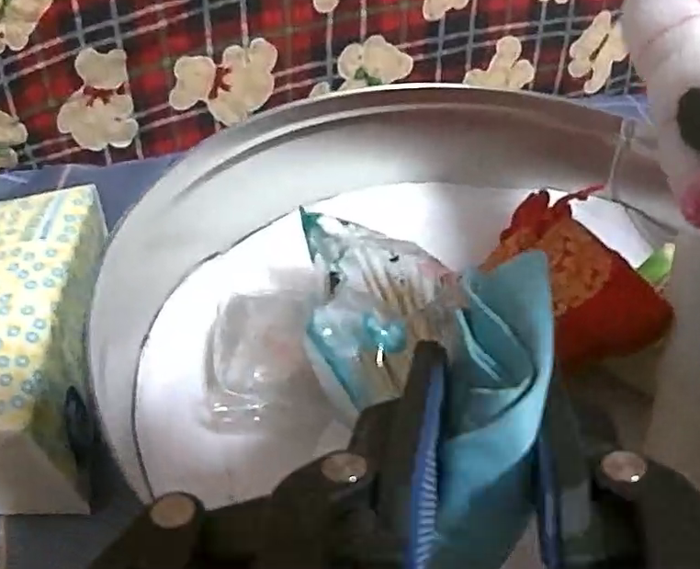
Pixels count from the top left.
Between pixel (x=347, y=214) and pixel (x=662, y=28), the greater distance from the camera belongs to pixel (x=347, y=214).
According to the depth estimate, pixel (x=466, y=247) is 0.270 meters from the camera.
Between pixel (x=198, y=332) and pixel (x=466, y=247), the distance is 0.133 meters.
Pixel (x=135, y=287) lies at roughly 0.197 meters from the camera.
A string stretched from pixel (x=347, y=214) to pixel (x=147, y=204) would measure 0.122 meters.
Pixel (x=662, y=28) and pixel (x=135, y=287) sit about 0.210 meters from each other.
